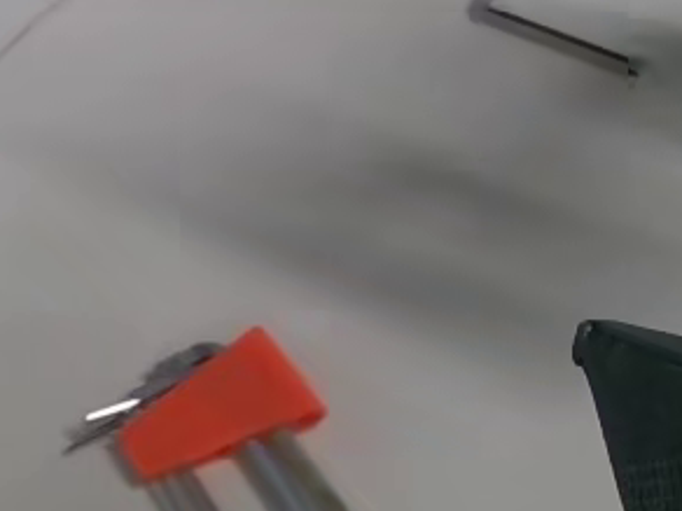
The loose hex key at (554, 38): less than 9in from camera? no
The surface at (594, 1): less than 8.4in from camera? no
The surface at (213, 276): less than 20in from camera? yes
The surface at (209, 213): less than 19in from camera? yes
The surface at (330, 484): less than 18in from camera? yes
The surface at (260, 463): less than 13in from camera? yes
From this vantage point, how far off is the surface at (269, 365)? Maybe 9.4in.
